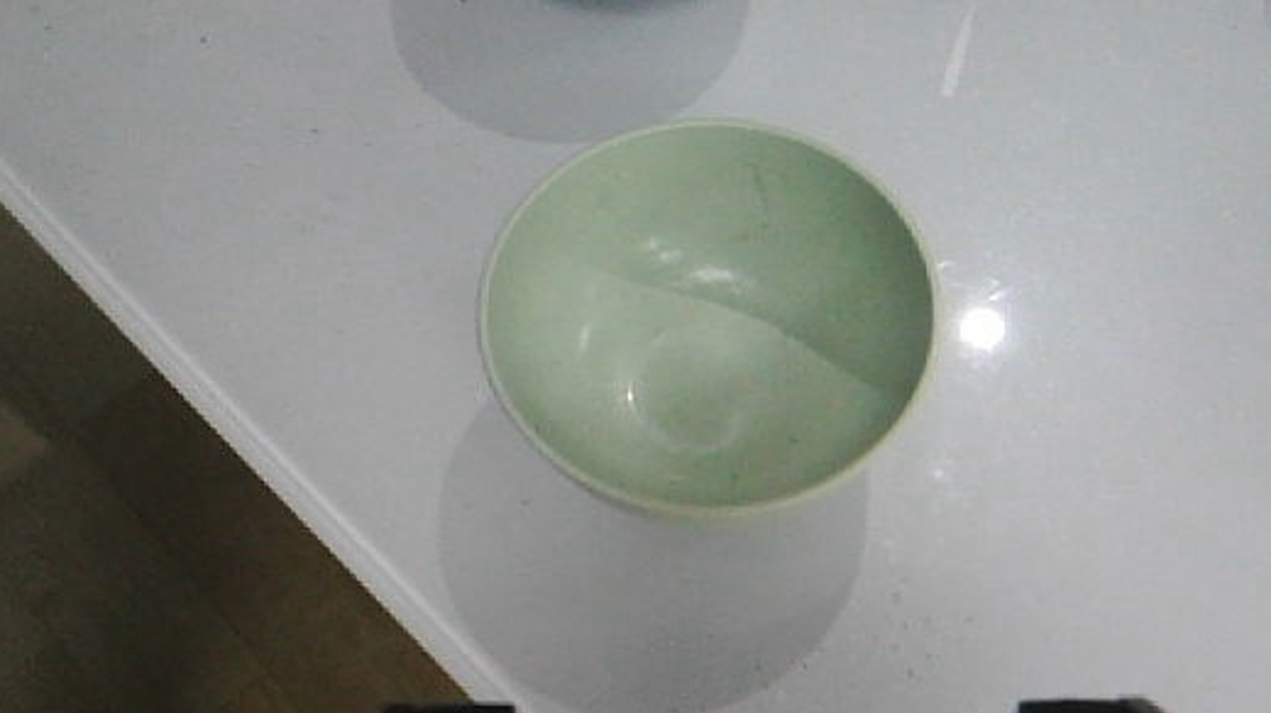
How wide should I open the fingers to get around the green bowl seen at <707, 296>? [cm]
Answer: 12.7 centimetres
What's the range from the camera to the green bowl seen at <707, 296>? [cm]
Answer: 39.7 centimetres
